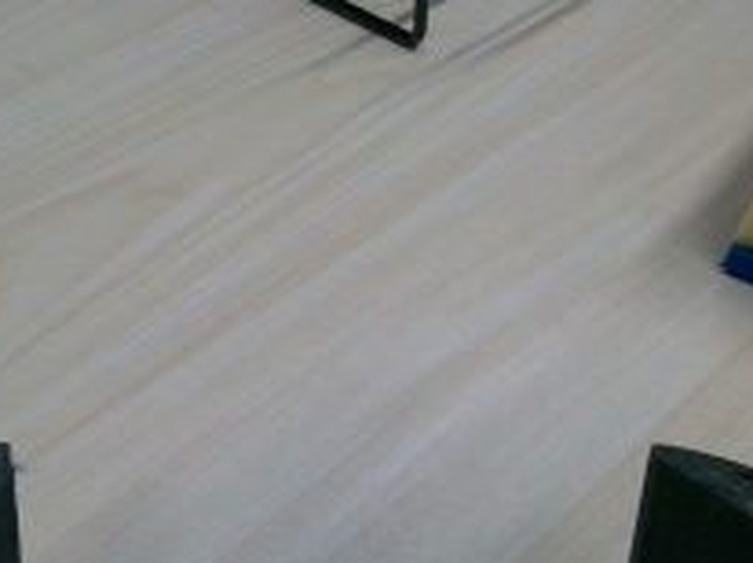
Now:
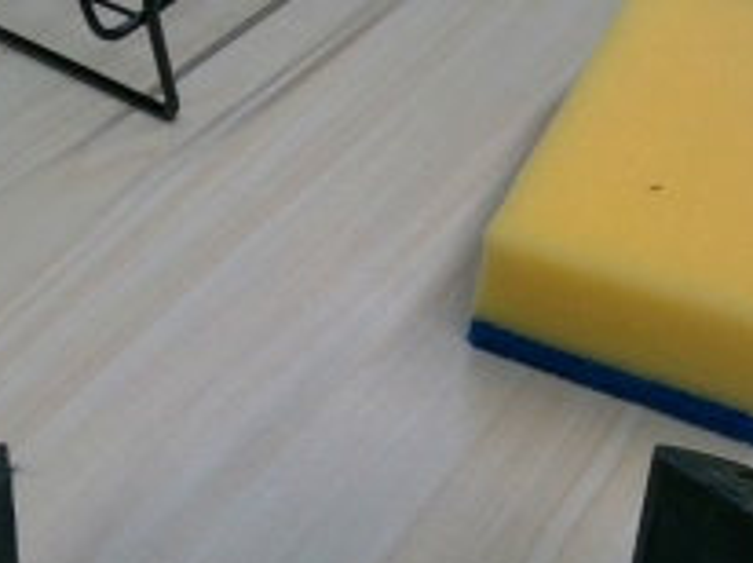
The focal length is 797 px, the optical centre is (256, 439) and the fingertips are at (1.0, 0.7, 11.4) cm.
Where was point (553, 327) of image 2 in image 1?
out of view
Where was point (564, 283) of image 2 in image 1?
out of view
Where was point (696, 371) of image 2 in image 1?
out of view
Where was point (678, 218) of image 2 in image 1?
out of view
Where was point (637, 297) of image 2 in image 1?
out of view
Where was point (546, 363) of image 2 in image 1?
out of view
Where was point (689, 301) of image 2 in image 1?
out of view
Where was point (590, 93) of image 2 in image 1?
out of view
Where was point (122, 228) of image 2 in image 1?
[364, 136]
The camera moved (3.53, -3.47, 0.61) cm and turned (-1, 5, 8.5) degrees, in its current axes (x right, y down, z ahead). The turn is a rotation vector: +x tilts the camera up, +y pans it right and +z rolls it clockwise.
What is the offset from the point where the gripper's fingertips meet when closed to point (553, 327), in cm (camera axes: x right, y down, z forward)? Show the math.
In image 1: out of view, so can't triangulate
Estimated depth ~ 16.7 cm
Right of the camera = (x - centre x) * depth / focal length = (553 - 256) * 16.7 / 797 = 6.2 cm
Down from the camera = (y - centre y) * depth / focal length = (327 - 439) * 16.7 / 797 = -2.3 cm
Offset = (right, down, depth) - fingertips = (6.2, -2.3, 16.7) - (1.0, 0.7, 11.4) = (5.2, -3.0, 5.3) cm
Would the fingertips close on that exact spot? no
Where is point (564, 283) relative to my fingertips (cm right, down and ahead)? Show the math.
In image 1: out of view, so can't triangulate
Estimated depth ~ 15.7 cm
Right of the camera = (x - centre x) * depth / focal length = (564 - 256) * 15.7 / 797 = 6.1 cm
Down from the camera = (y - centre y) * depth / focal length = (283 - 439) * 15.7 / 797 = -3.1 cm
Offset = (right, down, depth) - fingertips = (6.1, -3.1, 15.7) - (1.0, 0.7, 11.4) = (5.1, -3.8, 4.3) cm
Would the fingertips close on that exact spot? no
